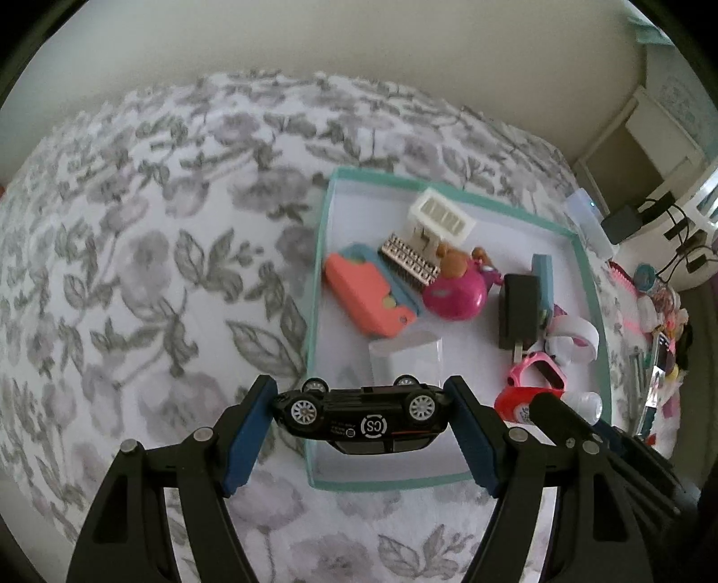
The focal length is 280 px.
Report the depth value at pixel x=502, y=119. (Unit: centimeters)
39.2 cm.
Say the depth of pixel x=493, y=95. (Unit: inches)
13.8 in.
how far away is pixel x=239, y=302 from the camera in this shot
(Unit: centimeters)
18.8 cm.
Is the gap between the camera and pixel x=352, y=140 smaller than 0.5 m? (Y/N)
Y.
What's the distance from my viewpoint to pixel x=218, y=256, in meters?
0.196 m.
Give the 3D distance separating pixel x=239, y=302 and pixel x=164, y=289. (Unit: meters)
0.069 m.
